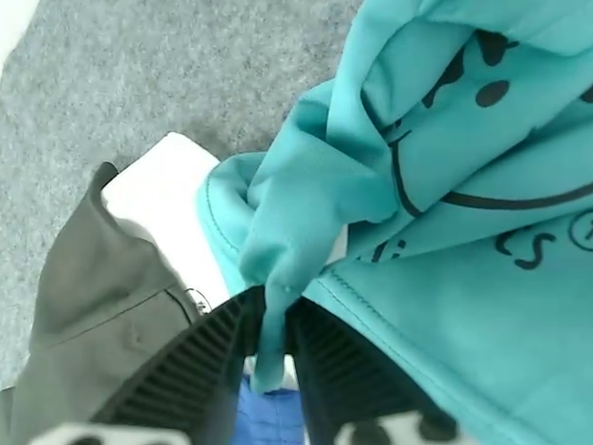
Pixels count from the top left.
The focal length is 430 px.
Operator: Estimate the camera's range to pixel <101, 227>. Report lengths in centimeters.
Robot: Approximately 21.0 cm.
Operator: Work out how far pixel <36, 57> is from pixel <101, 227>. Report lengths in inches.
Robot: Just about 6.7 in.
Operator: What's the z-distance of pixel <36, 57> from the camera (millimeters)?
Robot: 299 mm.
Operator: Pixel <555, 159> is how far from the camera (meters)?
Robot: 0.125 m or so.
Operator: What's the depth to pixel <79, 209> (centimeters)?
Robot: Maybe 22.3 cm.
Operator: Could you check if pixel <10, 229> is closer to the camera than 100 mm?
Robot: No
